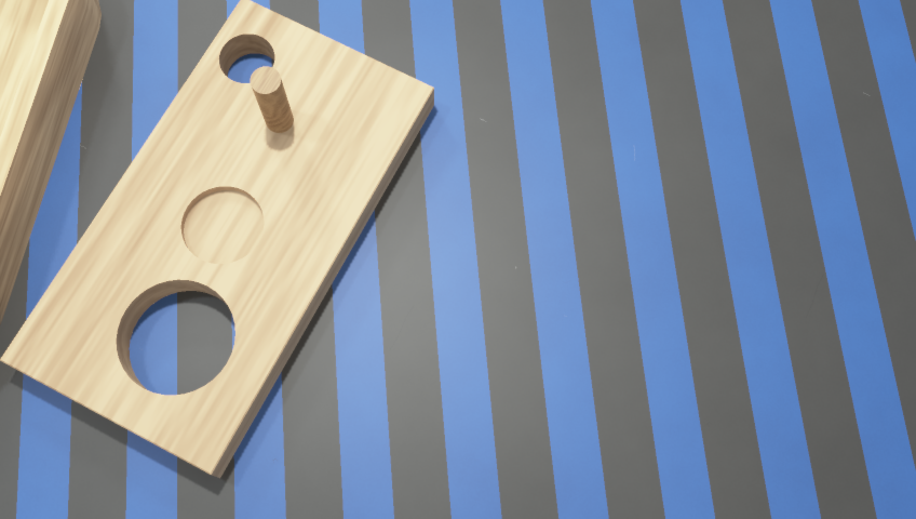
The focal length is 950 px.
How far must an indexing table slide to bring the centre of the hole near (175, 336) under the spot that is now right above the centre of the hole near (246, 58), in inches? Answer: 5.0 inches
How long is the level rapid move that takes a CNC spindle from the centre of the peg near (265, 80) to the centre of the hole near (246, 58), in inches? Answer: 1.3 inches
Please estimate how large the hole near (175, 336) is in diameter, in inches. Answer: 1.9 inches
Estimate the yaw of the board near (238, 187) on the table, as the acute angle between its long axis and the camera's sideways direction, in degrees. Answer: 63 deg
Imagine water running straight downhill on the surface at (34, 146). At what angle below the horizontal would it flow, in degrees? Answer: 90 deg
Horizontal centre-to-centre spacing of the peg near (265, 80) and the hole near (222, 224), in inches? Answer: 2.0 inches
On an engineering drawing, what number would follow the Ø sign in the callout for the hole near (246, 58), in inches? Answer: 1.0 inches
